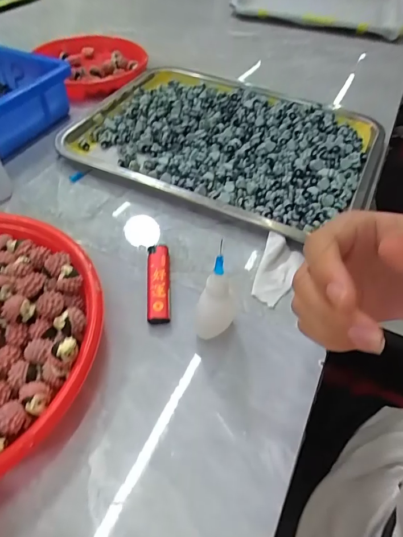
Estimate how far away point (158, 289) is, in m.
0.308
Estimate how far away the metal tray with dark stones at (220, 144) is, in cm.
44.1
